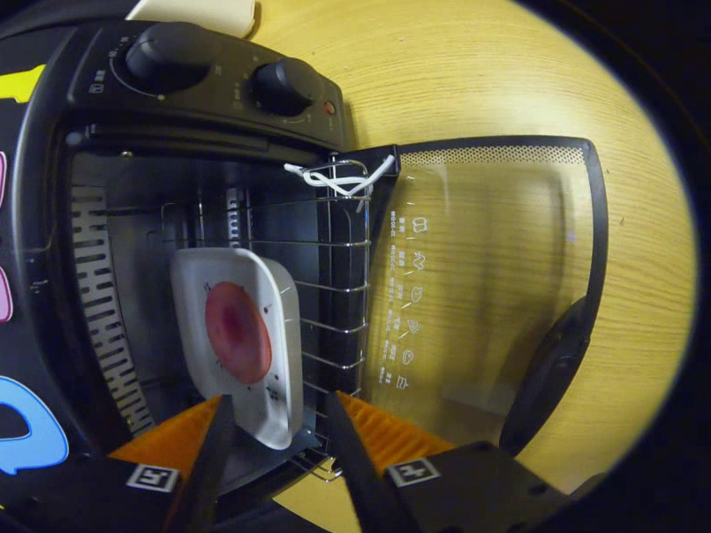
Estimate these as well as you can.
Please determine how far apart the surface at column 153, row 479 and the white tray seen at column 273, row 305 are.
11.2 centimeters
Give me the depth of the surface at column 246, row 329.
16.8 centimeters
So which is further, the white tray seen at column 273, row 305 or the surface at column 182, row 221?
the surface at column 182, row 221
